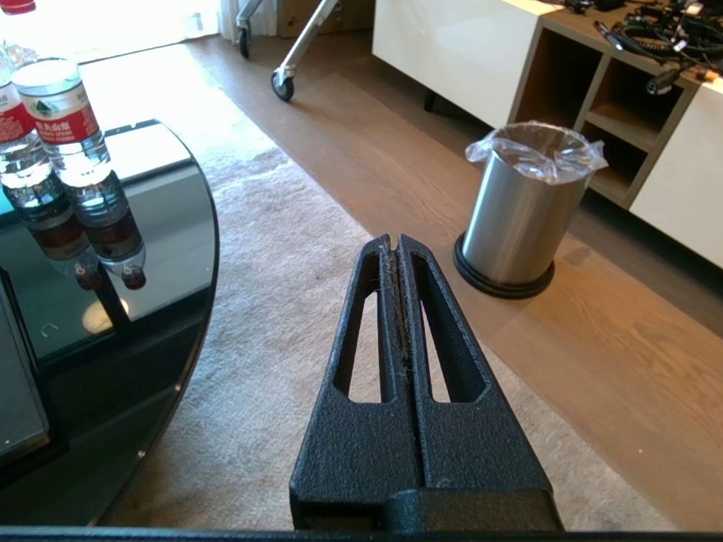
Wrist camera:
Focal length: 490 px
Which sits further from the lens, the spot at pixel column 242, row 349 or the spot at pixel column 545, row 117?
the spot at pixel column 545, row 117
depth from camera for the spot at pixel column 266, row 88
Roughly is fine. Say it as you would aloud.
one hundred seventy-one centimetres
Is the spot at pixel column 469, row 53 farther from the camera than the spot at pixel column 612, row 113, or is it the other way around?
the spot at pixel column 469, row 53
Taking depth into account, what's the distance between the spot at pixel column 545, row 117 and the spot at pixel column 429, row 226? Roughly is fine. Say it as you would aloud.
forty-five centimetres
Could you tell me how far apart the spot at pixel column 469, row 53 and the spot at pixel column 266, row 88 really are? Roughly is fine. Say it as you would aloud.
seventy-three centimetres
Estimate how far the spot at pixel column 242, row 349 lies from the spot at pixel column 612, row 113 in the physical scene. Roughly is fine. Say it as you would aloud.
ninety-five centimetres
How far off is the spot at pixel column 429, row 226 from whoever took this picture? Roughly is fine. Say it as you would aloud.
one hundred twenty-five centimetres
